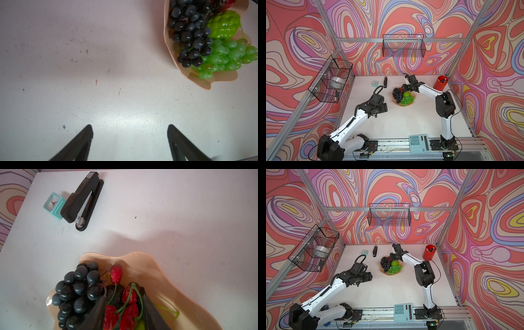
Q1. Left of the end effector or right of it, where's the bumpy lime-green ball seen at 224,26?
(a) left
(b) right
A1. b

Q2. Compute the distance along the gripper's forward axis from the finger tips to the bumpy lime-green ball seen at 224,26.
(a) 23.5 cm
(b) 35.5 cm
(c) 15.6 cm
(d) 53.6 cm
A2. c

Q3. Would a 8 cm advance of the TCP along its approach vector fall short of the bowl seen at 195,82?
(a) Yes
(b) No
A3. a

